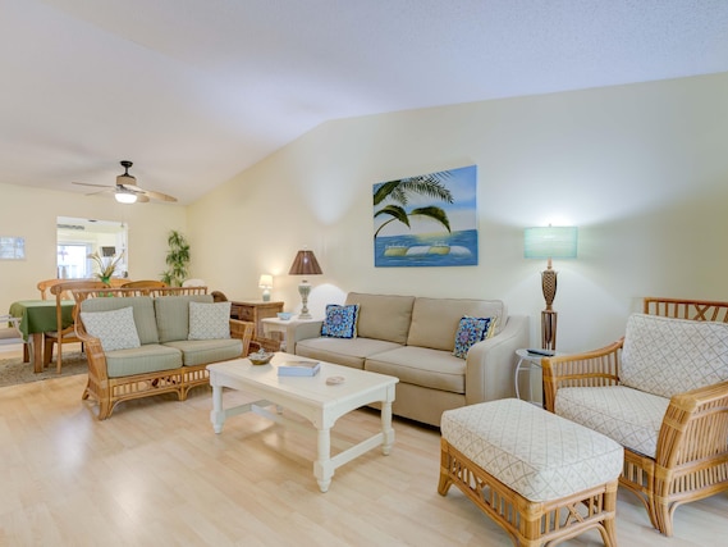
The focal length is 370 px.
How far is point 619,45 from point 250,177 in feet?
15.8

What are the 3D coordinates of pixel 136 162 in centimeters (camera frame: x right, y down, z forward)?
(-297, -146, 497)

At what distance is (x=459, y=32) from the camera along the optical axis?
2.17 meters

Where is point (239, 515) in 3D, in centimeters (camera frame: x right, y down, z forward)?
(-58, 115, 178)

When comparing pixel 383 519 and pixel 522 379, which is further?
pixel 522 379

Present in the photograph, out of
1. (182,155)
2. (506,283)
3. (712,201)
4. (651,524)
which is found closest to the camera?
(651,524)

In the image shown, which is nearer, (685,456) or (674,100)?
(685,456)

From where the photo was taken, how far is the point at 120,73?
324cm

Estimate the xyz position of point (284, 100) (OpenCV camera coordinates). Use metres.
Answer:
(-0.79, -1.74, 3.77)

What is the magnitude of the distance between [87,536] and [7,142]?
4.53 meters

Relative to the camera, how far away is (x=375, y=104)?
3672 mm

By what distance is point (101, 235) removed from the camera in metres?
7.91

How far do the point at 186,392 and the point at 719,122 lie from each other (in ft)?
14.9

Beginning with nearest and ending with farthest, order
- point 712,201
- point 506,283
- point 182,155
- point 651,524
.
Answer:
point 651,524 < point 712,201 < point 506,283 < point 182,155

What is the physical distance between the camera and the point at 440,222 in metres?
3.54

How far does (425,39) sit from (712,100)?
6.23ft

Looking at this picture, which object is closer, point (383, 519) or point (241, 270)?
point (383, 519)

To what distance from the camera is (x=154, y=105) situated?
12.4 feet

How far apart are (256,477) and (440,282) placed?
2.26 m

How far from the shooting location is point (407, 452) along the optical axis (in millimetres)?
2388

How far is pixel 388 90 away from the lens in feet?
10.6

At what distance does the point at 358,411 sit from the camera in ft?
10.3

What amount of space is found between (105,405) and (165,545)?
180 centimetres
